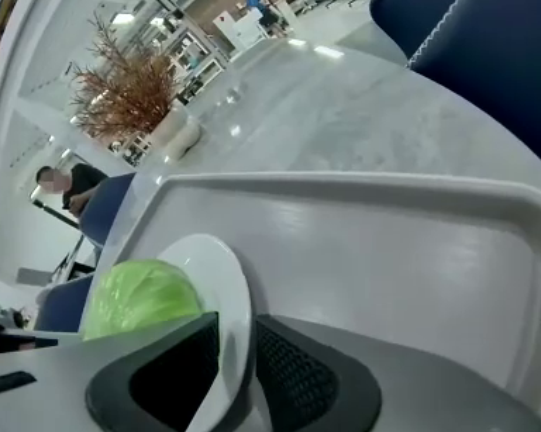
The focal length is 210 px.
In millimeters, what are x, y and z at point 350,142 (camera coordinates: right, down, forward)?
(66, -59, 167)

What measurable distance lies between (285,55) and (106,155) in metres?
2.98

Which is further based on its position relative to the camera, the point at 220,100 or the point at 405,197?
the point at 220,100

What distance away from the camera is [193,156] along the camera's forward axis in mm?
377

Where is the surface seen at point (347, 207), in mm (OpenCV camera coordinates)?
(44, -5, 121)

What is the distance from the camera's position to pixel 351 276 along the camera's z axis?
0.10 m

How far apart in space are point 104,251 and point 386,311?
61.0cm

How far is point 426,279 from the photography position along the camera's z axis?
0.08 m

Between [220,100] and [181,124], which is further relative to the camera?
[220,100]

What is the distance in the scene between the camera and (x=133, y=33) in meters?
1.56

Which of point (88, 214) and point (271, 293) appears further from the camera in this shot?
point (88, 214)

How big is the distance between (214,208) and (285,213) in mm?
87

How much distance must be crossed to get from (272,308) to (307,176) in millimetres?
83

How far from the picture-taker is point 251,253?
0.478ft

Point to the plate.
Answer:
[233, 297]

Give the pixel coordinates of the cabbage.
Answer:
[137,297]

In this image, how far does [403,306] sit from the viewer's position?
8.0cm

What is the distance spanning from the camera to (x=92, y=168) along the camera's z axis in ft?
4.58

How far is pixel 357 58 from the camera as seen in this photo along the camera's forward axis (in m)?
0.23
